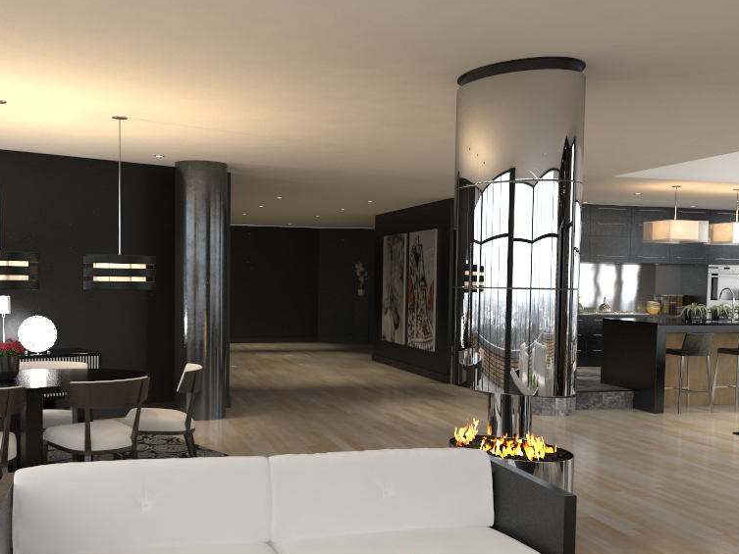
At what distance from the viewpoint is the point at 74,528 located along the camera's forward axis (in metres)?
3.15

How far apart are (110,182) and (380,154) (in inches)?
115

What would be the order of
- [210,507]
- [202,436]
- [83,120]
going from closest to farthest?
[210,507] < [83,120] < [202,436]

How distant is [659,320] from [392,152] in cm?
465

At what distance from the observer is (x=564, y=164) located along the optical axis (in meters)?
4.77

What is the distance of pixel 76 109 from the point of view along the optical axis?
21.0 ft

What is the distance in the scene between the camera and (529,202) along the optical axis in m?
4.78

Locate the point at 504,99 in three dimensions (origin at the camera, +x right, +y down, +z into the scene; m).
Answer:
(0.75, -0.98, 4.87)

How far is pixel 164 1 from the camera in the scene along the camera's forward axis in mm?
3895

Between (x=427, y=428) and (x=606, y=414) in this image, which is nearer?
(x=427, y=428)

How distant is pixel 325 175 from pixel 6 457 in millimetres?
5603

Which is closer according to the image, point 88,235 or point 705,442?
point 705,442

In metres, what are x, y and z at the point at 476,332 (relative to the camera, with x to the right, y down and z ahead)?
(0.61, 0.32, 4.99)

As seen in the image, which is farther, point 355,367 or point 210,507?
point 355,367

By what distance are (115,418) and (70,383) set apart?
3.54 meters

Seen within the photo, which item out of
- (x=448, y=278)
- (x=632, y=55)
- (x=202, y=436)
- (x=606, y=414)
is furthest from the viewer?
(x=448, y=278)

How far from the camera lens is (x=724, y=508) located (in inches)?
231

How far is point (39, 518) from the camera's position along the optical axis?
3121mm

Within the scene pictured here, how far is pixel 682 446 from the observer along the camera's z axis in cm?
811

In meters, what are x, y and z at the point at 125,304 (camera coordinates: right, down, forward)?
(-2.62, 0.30, 9.24)

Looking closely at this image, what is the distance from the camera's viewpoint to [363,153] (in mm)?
8440

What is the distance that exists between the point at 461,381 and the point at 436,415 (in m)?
4.74

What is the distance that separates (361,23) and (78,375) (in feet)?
12.1
